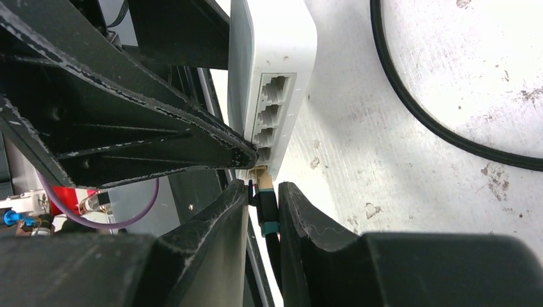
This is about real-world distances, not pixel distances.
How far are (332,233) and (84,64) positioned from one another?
84mm

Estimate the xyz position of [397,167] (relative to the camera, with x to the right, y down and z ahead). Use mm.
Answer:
(89, 10, 191)

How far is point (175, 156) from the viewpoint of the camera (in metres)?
0.127

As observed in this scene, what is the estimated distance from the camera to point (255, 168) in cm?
14.5

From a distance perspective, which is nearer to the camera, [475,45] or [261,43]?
[261,43]

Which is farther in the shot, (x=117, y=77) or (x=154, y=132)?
(x=154, y=132)

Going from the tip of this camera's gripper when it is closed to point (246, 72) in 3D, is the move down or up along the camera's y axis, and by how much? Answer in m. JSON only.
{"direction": "up", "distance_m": 0.049}

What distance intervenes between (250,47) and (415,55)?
12.7 cm

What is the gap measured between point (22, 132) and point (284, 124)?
0.091 m

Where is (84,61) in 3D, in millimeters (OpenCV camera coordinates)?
(-52, -26, 77)

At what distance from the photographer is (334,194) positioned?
23.1 centimetres

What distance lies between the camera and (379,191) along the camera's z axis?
0.203 m

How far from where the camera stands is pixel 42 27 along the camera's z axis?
0.223 feet

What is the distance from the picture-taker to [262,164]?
0.471 ft

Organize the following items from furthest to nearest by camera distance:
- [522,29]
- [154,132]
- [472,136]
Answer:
[472,136]
[522,29]
[154,132]

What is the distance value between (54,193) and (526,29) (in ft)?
1.409

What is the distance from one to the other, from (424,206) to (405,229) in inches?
0.88

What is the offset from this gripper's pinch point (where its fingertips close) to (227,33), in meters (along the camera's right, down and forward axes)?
(-0.022, -0.088, 0.013)

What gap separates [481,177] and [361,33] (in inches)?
4.71

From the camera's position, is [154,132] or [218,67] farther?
[218,67]

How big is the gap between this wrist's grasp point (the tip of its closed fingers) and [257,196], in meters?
0.013

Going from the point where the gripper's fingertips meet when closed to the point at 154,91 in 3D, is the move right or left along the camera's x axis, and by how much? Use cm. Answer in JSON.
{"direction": "left", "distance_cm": 3.7}

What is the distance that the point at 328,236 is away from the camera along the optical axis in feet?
0.246

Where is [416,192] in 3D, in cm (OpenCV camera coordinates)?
(9.8, 2.7, 18.5)

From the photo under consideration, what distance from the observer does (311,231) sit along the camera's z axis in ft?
0.263

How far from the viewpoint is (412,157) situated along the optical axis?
0.183 metres

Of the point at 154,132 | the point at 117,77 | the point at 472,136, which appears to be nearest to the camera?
the point at 117,77
